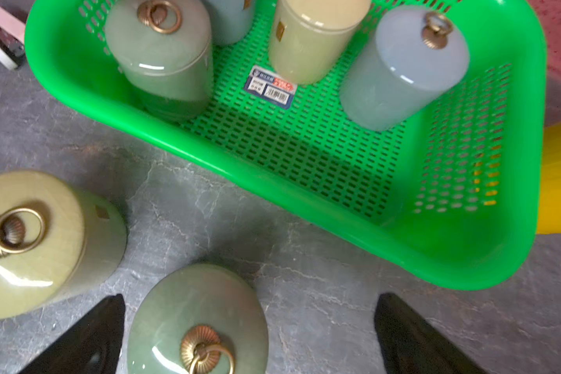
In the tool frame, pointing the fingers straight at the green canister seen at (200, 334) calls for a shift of 2.5 cm left and 5.3 cm down.
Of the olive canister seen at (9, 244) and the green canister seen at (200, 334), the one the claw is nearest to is the green canister.
